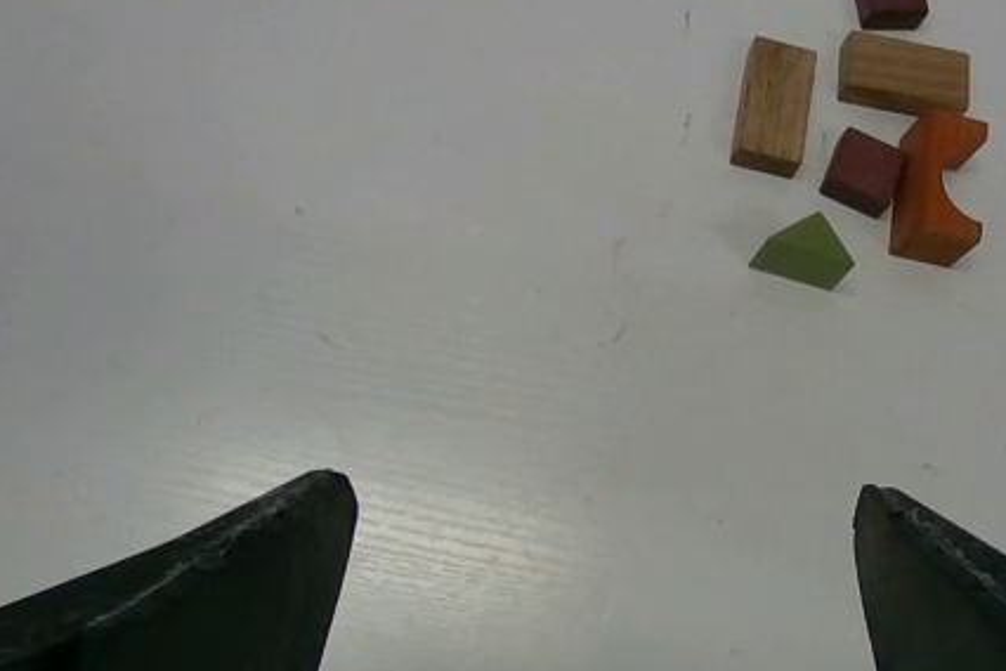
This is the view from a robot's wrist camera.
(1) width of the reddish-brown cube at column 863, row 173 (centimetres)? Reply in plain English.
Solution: The breadth of the reddish-brown cube at column 863, row 173 is about 3 cm.
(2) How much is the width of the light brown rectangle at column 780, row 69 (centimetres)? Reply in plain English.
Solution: The light brown rectangle at column 780, row 69 measures 3 cm across.
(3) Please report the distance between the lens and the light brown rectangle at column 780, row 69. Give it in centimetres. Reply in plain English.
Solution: The estimated depth of the light brown rectangle at column 780, row 69 from the camera is 41 cm.
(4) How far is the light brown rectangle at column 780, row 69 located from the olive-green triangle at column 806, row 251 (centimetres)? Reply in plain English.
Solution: The 3D distance between the light brown rectangle at column 780, row 69 and the olive-green triangle at column 806, row 251 comes to 9 cm.
